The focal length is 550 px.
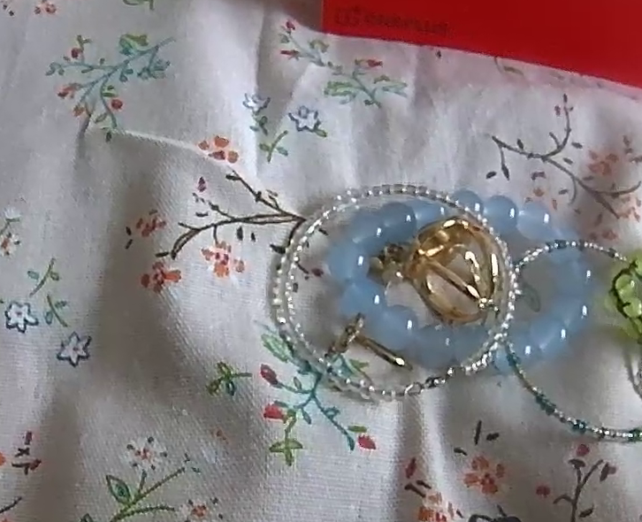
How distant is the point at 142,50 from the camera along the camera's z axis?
0.219 meters

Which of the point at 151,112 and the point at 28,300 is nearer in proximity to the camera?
the point at 28,300

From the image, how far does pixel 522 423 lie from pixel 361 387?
45mm

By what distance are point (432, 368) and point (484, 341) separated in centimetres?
1.8

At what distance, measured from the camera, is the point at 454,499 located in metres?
0.151

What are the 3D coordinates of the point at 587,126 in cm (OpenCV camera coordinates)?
(9.6, -4.8, 21.5)

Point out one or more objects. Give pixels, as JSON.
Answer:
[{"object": "thin green-beaded strand", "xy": [585, 427]}, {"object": "clear bead bracelet", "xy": [284, 284]}, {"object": "blue bead bracelet", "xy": [372, 312]}]

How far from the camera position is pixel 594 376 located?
0.169 meters

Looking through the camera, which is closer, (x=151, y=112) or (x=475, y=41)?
(x=151, y=112)

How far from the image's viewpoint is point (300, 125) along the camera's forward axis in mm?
205

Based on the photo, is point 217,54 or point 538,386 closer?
point 538,386

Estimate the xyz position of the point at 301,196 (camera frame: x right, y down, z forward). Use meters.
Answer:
(-0.006, -0.019, 0.192)

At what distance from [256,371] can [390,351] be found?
0.036 m

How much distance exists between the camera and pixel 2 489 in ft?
0.465

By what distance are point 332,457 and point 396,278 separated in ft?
0.182

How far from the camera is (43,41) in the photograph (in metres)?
0.226

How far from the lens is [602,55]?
22.6 centimetres

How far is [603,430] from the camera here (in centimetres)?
15.8
